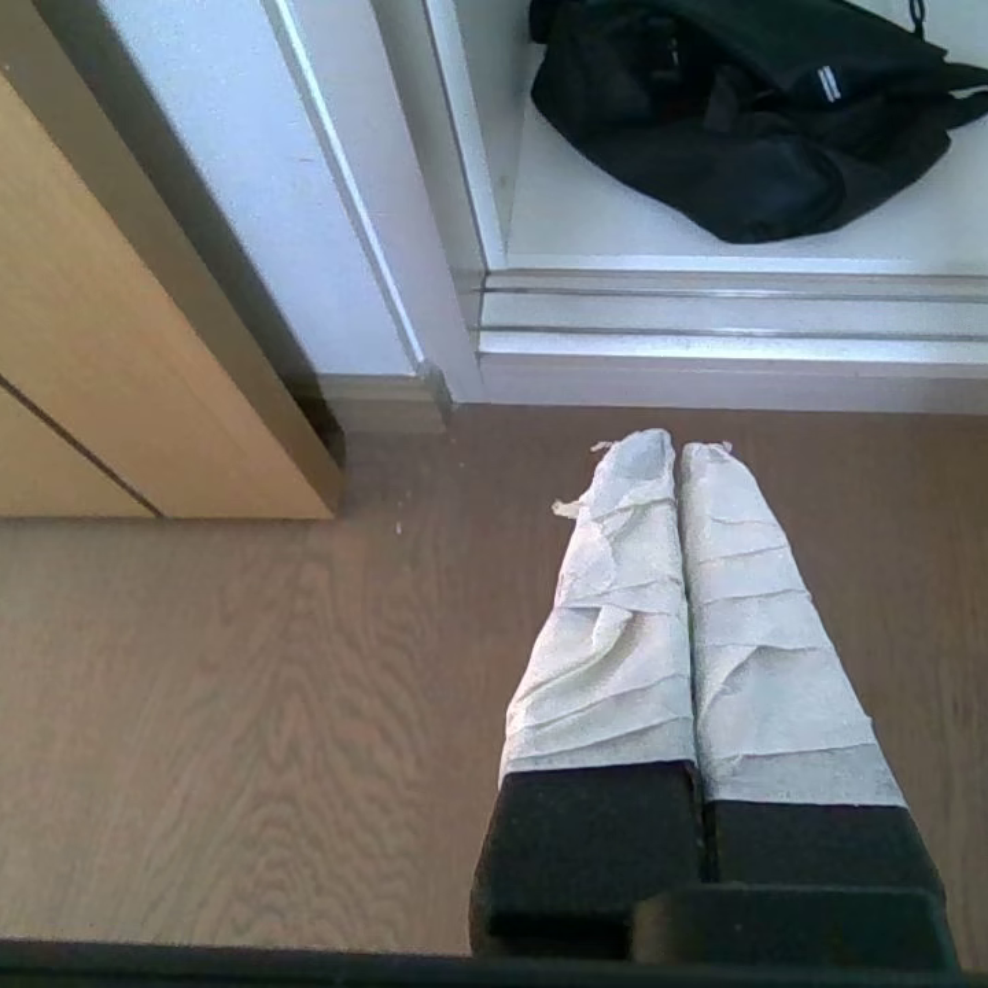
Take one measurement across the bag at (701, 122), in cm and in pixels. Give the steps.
Physical size ≈ 39.4 cm
Endpoints: (548, 122), (973, 122)
Size in pixels = 973 − 548 = 425 px
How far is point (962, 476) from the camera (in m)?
0.778
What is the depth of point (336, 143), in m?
0.539
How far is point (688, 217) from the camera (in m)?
0.818
